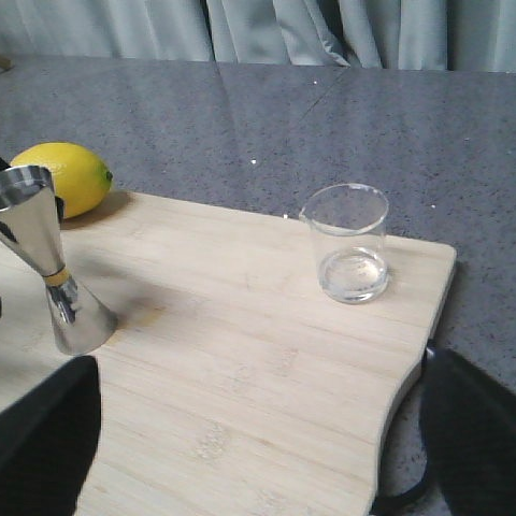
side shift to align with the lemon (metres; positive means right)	-0.146
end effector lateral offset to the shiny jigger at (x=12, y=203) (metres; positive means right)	-0.136
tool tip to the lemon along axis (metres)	0.321
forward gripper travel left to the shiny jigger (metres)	0.180
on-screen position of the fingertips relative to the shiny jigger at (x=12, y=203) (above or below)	below
